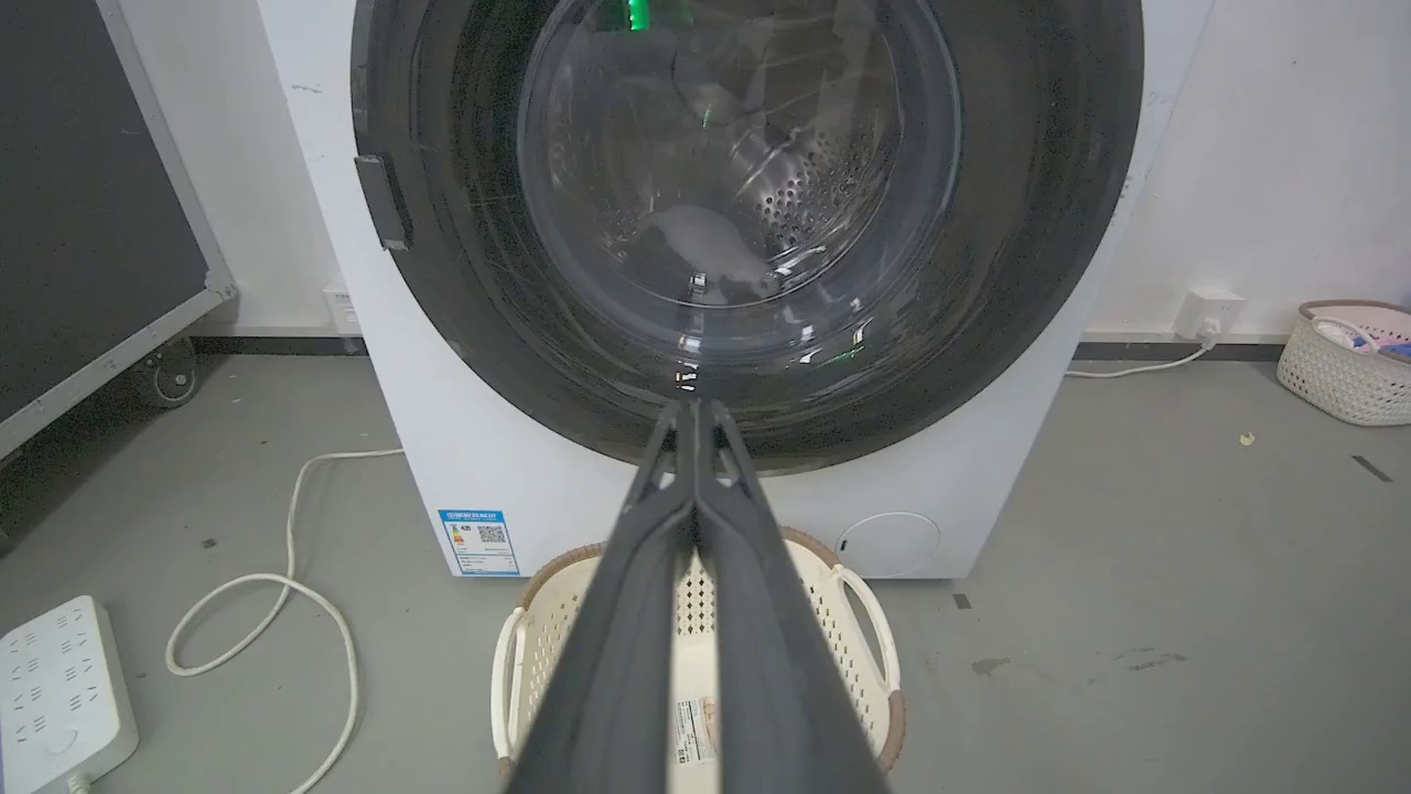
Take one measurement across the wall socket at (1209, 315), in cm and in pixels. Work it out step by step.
Actual size ~ 10.9 cm
Edge pixels: (1182, 302), (1232, 327)
Apparent size = sqrt((1232 - 1182)**2 + (327 - 302)**2) = 56 px
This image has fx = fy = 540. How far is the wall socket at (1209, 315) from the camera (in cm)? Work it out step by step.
Distance = focal length * actual size / apparent size = 540 * 10.9 / 56 = 105.1 cm
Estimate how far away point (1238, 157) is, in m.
0.88
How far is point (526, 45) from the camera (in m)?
0.34
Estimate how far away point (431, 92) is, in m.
0.33
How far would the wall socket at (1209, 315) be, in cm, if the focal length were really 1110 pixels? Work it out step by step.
Distance = focal length * actual size / apparent size = 1110 * 10.9 / 56 = 216.1 cm
